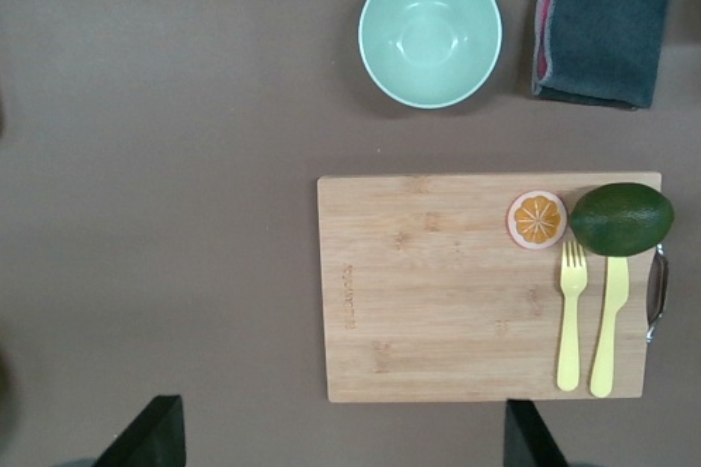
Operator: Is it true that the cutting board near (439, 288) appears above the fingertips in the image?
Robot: Yes.
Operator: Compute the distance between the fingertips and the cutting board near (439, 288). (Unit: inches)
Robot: 15.2 inches.
